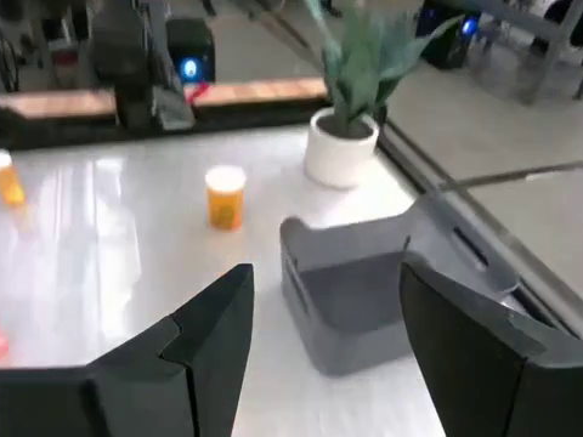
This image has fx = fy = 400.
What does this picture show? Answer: It shows a blurry view past two dark gripper fingers of a pale table with a gray bin, an orange bottle and a potted plant on it.
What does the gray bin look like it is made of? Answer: It looks like it is made of plastic.
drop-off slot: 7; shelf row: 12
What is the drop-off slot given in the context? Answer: Slot 7
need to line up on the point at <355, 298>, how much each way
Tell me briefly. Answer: 2 in to the right and 7 in down.
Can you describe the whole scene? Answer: A dark gripper reaches over a pale, shiny tabletop that holds a gray open bin, a potted plant with pointed green leaves and an orange bottle with a white cap. Another orange item with a white top is partly visible at the left edge. Behind the table, blurry dark equipment with blue lights stands near a gray floor.
